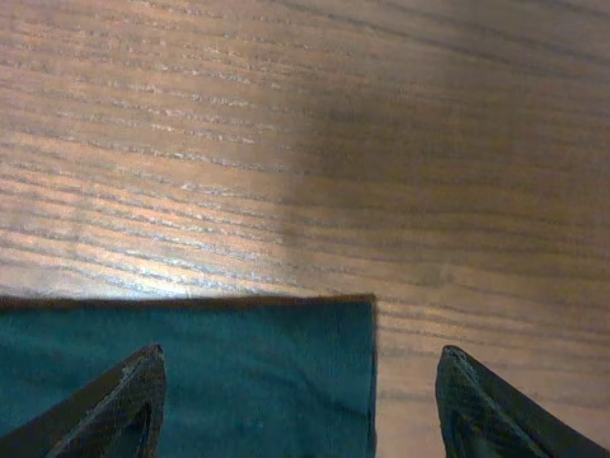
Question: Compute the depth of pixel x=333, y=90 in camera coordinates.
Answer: It's about 6.4 in away.

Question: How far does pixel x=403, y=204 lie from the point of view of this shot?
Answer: Roughly 6.5 in from the viewpoint.

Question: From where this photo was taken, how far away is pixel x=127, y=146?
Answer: It's roughly 6.3 in from the lens.

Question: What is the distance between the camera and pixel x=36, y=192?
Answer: Roughly 6.2 in from the viewpoint.

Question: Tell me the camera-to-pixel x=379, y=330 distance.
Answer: Roughly 6.5 in from the viewpoint.

